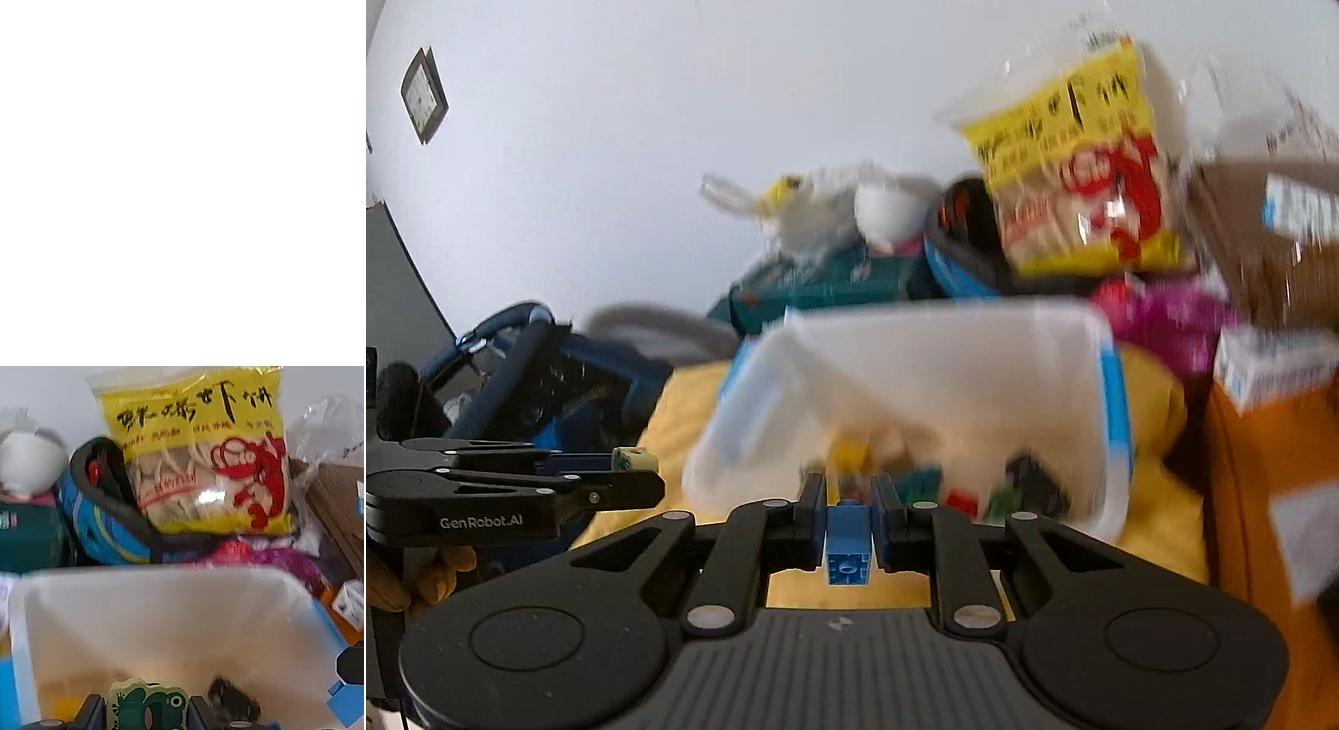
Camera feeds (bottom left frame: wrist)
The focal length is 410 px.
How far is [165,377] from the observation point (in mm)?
545

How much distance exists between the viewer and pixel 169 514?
1.756ft

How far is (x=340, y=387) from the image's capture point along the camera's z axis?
2.199ft

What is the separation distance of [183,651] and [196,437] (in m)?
0.275

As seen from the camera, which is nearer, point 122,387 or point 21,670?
point 21,670

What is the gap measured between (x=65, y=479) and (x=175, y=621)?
250mm

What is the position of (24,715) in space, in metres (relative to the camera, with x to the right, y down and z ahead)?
(-0.090, 0.095, 0.209)

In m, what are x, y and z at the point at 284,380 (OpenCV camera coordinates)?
(0.173, -0.283, 0.631)

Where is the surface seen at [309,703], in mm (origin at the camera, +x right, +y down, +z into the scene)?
(124, 143, 355)

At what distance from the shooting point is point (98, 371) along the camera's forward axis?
1.750 feet

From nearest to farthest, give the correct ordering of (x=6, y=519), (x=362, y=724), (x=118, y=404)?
(x=362, y=724) → (x=6, y=519) → (x=118, y=404)

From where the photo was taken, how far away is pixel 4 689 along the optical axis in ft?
0.836

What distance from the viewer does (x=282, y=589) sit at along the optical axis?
39.5 cm

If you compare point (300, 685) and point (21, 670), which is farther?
point (300, 685)

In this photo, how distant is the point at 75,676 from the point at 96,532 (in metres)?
0.187

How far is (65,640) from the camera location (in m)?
0.341

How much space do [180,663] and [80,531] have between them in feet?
0.687

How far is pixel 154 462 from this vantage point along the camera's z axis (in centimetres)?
53.9

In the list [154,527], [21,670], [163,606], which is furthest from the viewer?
[154,527]

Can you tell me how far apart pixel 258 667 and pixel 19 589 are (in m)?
0.275

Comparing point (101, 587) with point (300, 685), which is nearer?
point (101, 587)

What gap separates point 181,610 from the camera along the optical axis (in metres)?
0.378

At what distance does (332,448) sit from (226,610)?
374 mm
